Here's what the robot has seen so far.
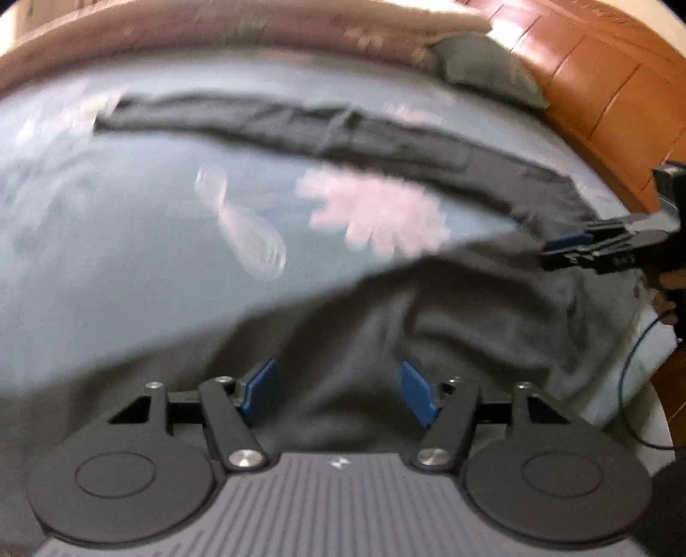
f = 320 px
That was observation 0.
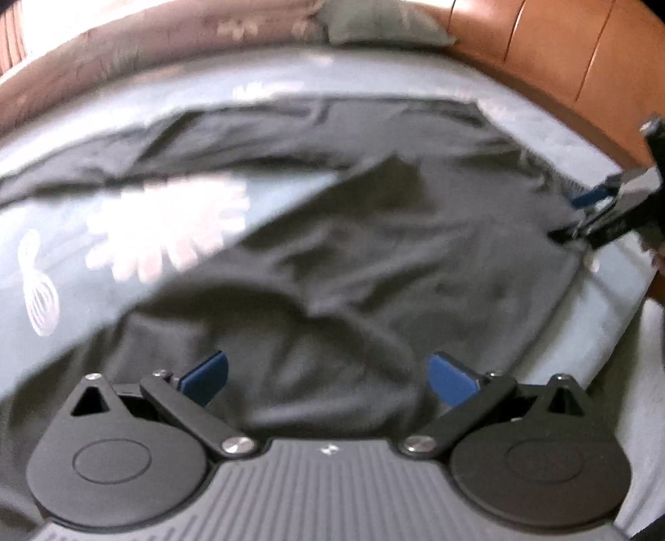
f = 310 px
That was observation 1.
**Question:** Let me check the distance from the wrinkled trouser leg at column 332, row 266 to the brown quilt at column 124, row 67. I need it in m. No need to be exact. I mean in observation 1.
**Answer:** 0.88

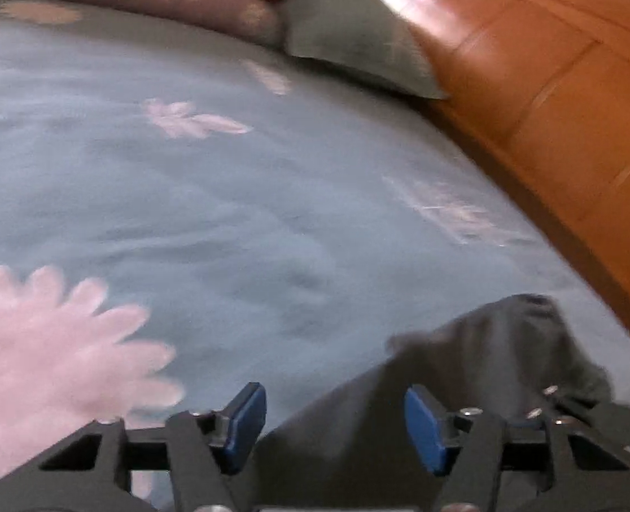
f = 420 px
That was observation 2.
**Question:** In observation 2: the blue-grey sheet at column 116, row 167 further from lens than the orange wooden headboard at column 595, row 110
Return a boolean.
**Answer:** False

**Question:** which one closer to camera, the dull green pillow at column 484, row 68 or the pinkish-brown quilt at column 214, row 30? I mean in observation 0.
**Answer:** pinkish-brown quilt

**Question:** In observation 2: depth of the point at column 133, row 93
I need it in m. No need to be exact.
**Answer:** 0.38

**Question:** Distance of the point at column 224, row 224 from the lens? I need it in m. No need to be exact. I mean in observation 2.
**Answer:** 0.29

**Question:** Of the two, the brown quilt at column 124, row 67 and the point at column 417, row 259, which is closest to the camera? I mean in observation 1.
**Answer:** point at column 417, row 259

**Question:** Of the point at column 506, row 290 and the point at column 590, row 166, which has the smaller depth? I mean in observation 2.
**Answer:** point at column 506, row 290

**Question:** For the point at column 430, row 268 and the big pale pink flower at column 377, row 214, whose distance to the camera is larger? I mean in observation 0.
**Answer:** big pale pink flower at column 377, row 214

